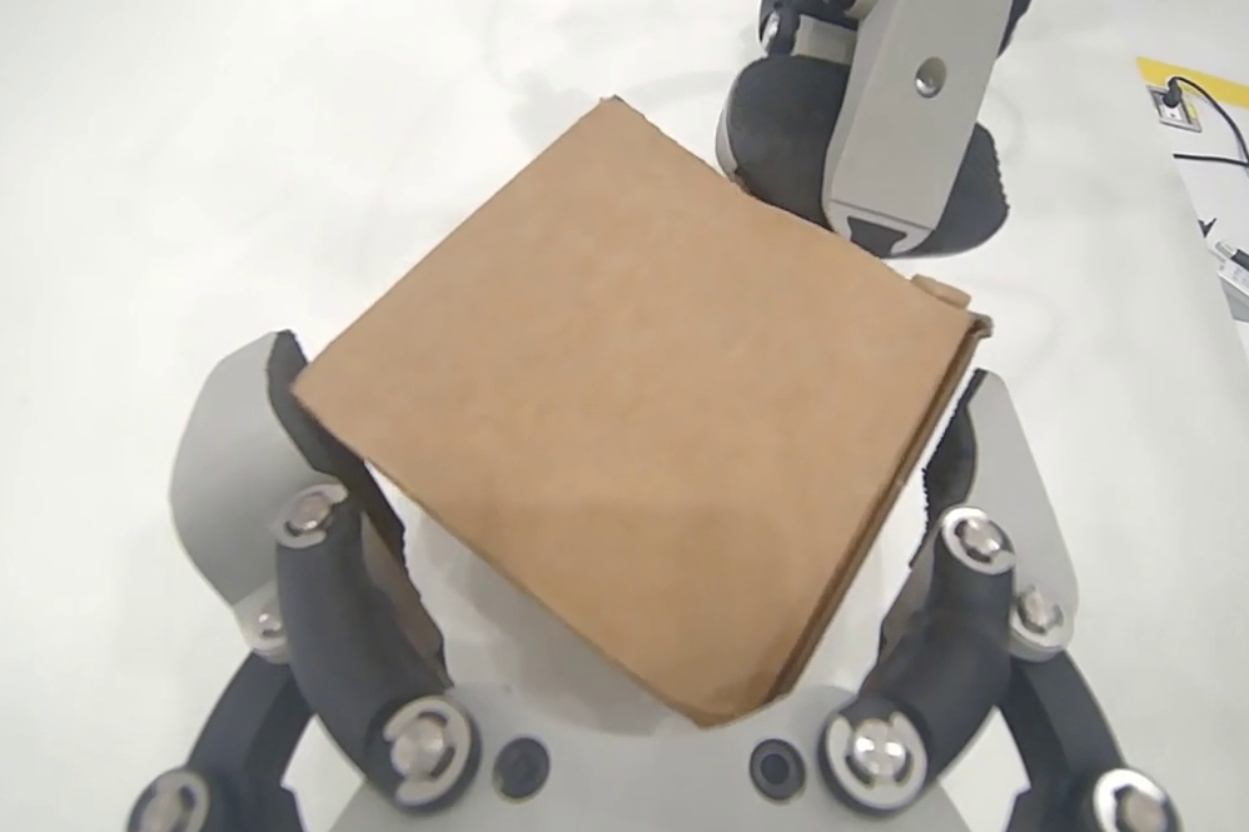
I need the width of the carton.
~8.6 cm
